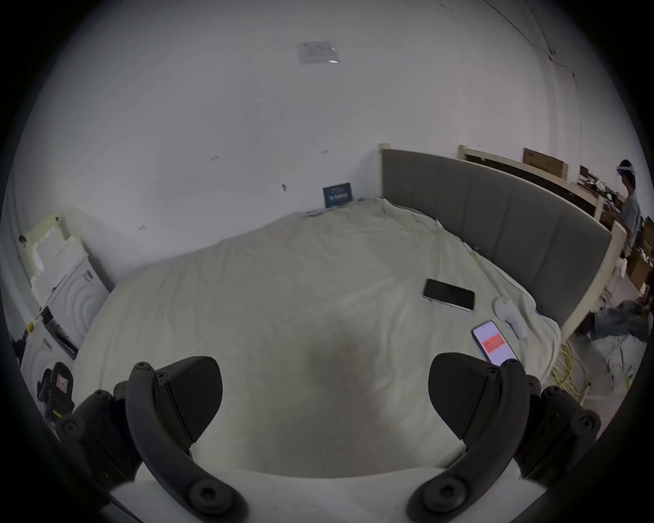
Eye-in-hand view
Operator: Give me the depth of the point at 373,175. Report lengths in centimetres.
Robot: 114.4 centimetres
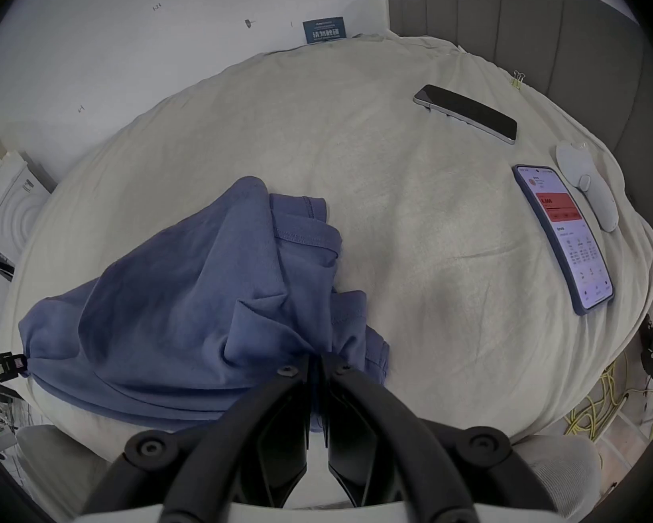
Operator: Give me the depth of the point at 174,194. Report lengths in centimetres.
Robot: 23.3 centimetres
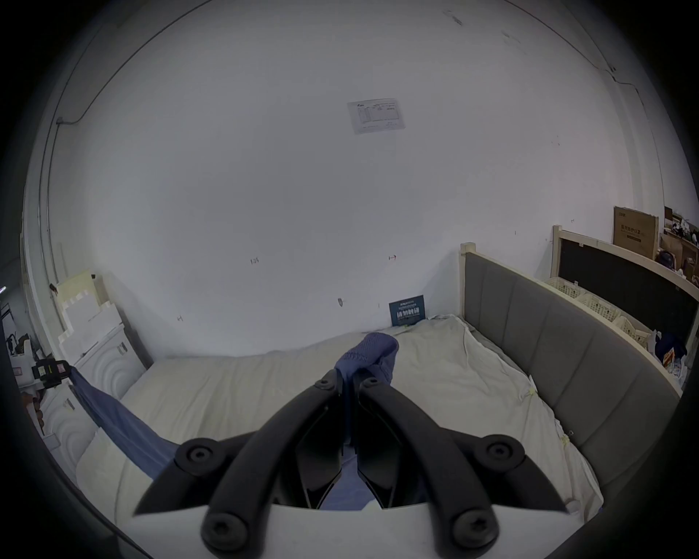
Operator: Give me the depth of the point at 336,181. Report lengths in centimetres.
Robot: 78.6 centimetres
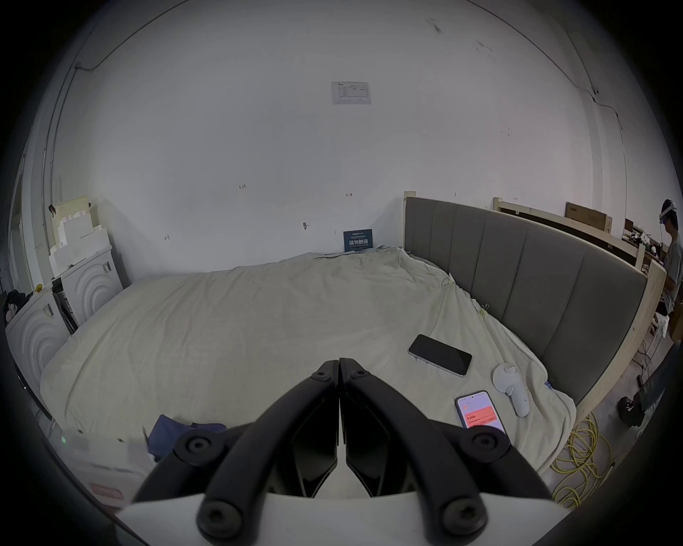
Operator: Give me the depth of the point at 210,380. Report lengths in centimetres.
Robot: 38.3 centimetres
